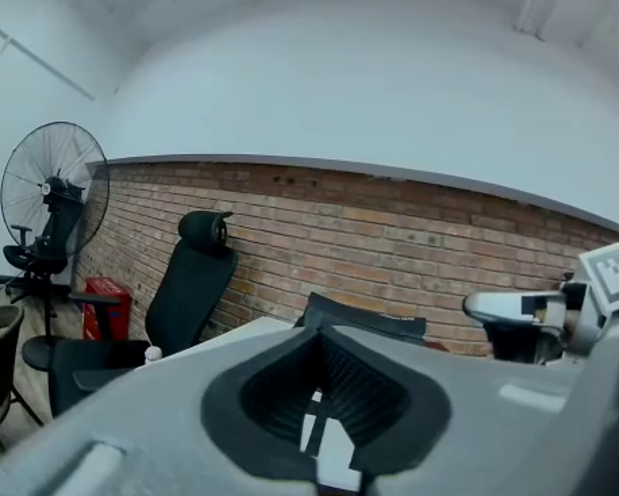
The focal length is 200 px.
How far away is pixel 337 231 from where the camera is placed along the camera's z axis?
83.4cm

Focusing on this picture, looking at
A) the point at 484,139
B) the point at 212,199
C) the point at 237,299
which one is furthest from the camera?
the point at 212,199

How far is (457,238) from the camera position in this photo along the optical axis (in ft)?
2.322

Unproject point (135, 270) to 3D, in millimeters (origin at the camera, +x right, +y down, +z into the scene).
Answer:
(-1139, 171, 1123)

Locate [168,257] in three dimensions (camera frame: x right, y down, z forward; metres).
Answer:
(-0.807, 0.066, 1.047)

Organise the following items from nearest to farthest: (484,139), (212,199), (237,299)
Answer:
(484,139) → (237,299) → (212,199)

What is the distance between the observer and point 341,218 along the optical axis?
0.835 metres

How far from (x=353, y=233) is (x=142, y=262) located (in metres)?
1.287

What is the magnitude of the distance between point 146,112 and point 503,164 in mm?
2183

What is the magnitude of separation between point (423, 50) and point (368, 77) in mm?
380

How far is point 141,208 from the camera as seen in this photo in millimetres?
1166

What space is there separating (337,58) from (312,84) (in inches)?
8.51

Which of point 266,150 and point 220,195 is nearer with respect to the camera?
point 266,150

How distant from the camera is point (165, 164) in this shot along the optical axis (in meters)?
1.150

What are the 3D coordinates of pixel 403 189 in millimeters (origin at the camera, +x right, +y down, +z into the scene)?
(393, -240, 779)

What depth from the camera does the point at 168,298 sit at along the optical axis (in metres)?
0.796

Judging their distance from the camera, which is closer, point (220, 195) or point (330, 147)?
point (330, 147)

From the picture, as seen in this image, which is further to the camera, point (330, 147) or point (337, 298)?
point (337, 298)

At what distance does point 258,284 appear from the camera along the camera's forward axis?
894mm

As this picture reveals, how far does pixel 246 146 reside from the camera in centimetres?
82.9

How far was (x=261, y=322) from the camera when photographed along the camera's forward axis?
78.6 centimetres

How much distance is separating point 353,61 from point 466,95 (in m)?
0.558

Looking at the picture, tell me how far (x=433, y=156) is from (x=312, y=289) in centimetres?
70.2
